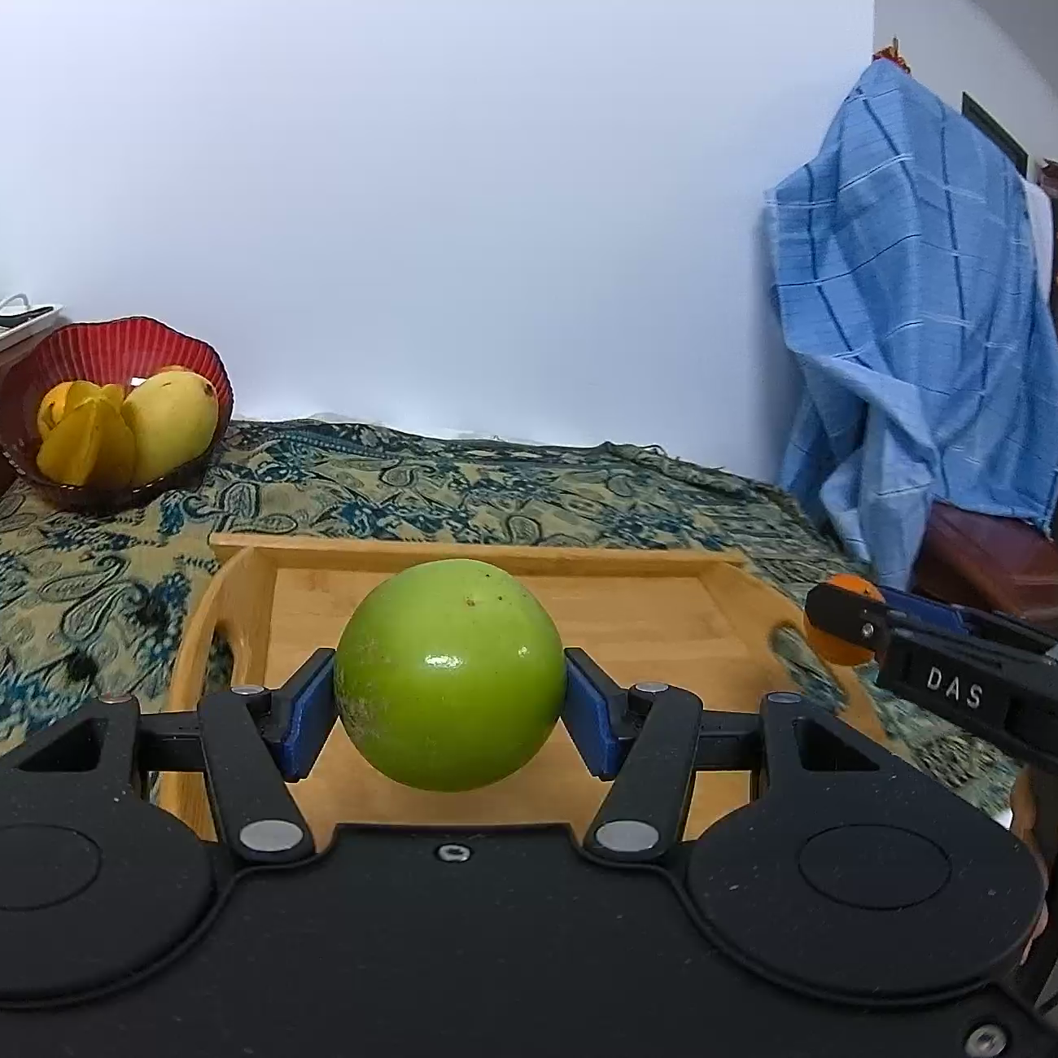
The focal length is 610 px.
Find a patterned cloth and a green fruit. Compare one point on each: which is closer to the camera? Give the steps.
Patterned cloth: pixel (50, 611), depth ≈ 31.5 cm
Green fruit: pixel (448, 662), depth ≈ 12.1 cm
Comparison: 12.1 < 31.5
Closer to the camera: green fruit
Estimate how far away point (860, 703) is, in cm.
28.4
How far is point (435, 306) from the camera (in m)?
0.675
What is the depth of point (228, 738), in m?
0.084
